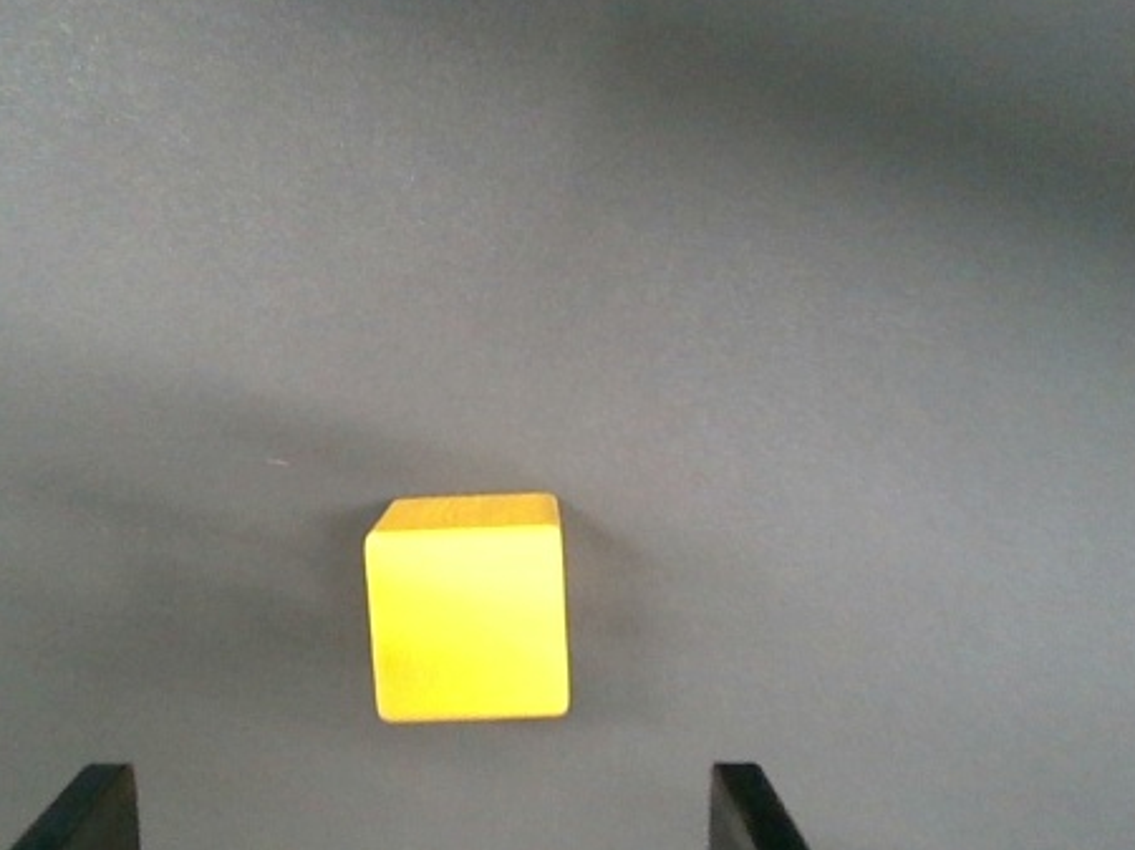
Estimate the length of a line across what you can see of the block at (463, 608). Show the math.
Real span: about 4.9 cm
Edge pixels: (368, 613), (565, 603)
Apparent span = sqrt((565 - 368)^2 + (613 - 603)^2) = 197 px
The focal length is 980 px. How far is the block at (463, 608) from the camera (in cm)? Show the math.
Depth = focal length * real span / apparent span = 980 * 4.9 / 197 = 24.4 cm
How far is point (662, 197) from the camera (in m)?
0.282
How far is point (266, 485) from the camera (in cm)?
29.8
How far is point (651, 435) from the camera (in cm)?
29.0
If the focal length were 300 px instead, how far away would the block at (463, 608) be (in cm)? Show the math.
Depth = focal length * real span / apparent span = 300 * 4.9 / 197 = 7.5 cm
